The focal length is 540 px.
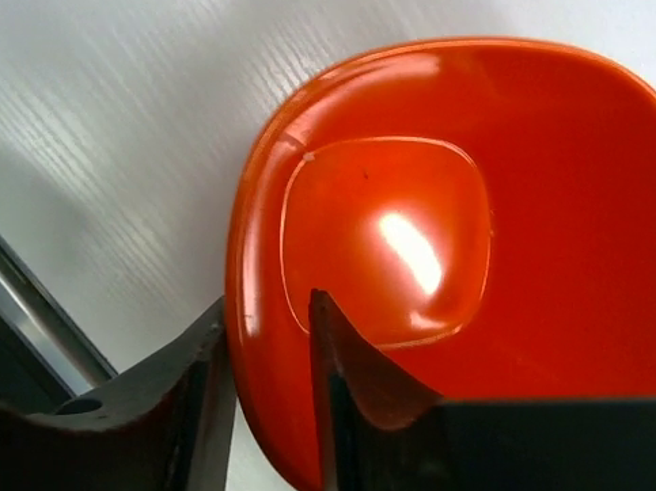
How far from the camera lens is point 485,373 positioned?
0.579 feet

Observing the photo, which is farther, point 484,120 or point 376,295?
point 376,295

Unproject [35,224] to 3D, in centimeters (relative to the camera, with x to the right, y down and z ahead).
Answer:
(-9.9, -0.7, 17.5)

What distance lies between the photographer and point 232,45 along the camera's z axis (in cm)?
17.8

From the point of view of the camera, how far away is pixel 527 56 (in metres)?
0.126

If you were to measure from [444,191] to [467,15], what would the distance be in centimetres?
6.4

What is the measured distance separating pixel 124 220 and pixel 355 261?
0.263 feet

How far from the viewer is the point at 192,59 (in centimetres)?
17.6

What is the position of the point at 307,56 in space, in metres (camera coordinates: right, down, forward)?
(-0.007, -0.065, 0.183)

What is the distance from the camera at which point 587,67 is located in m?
0.126

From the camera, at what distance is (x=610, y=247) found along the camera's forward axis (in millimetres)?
150

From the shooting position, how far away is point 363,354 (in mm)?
100

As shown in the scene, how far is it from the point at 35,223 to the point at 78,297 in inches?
1.14

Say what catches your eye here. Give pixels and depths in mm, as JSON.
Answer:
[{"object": "glossy rounded-square orange-red bowl", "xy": [469, 247], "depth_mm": 191}]

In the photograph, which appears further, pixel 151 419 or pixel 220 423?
pixel 220 423

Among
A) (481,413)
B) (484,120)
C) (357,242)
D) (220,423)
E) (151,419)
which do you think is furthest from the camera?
(357,242)

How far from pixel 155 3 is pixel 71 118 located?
0.047m

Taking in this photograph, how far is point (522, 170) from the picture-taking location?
17.0 centimetres
